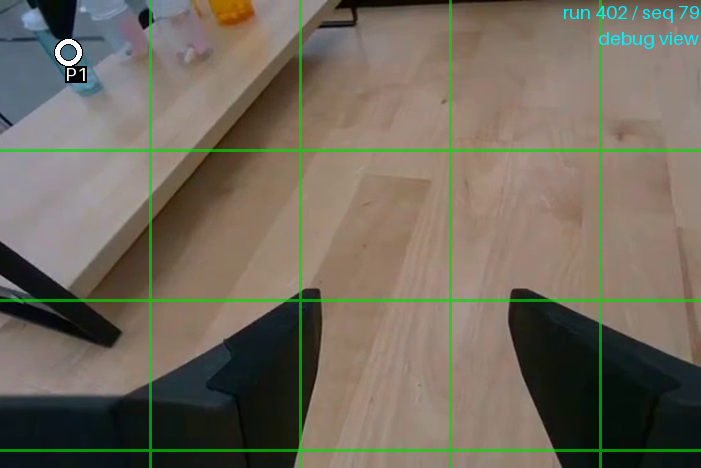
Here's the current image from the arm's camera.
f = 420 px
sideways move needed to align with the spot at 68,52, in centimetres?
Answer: 25 to the left
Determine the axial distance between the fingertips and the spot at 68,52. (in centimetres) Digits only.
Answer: 26
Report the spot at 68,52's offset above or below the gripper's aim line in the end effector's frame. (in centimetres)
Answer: 8 up
